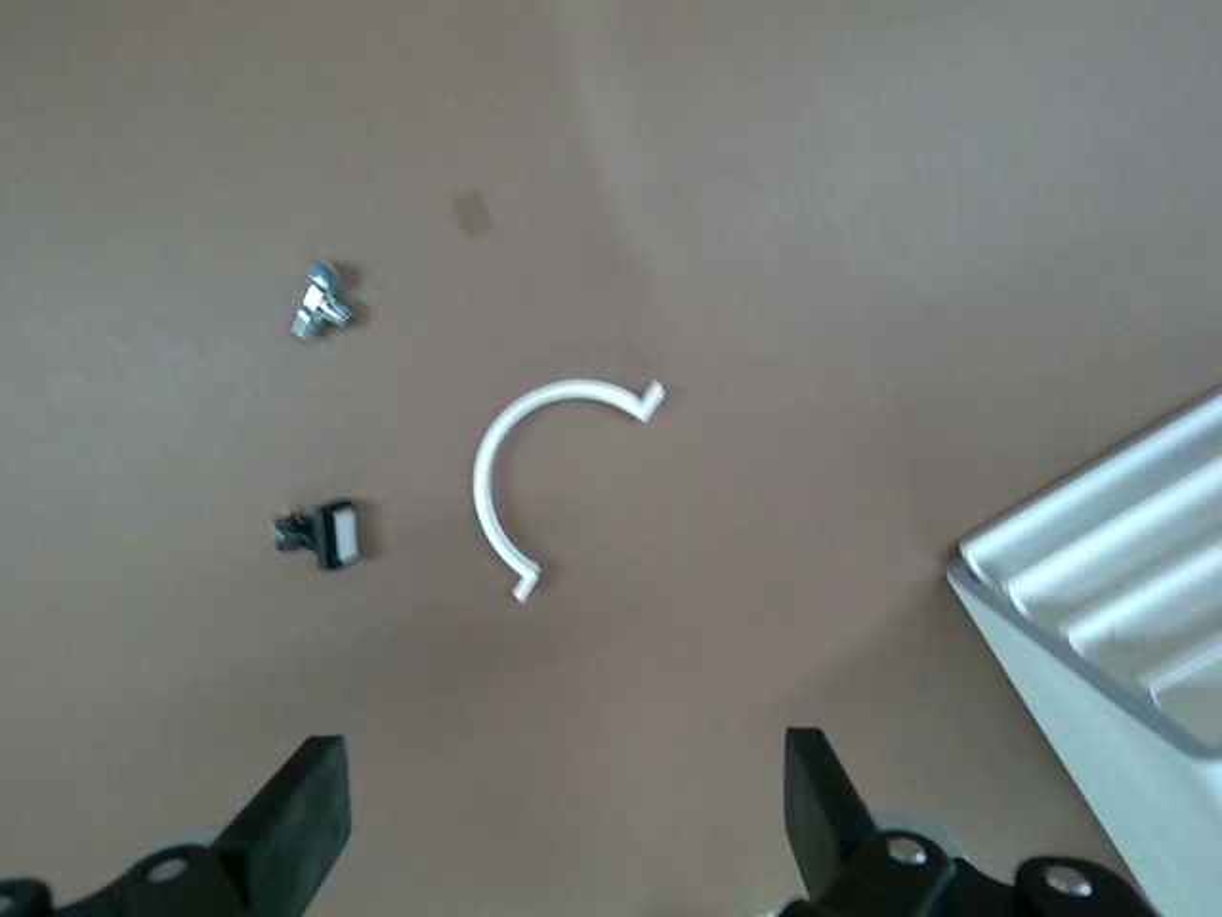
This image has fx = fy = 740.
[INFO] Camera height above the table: 571 mm
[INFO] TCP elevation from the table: 420 mm
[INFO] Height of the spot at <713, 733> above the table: 0 mm
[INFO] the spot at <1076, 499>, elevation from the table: 16 mm
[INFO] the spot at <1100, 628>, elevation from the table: 151 mm
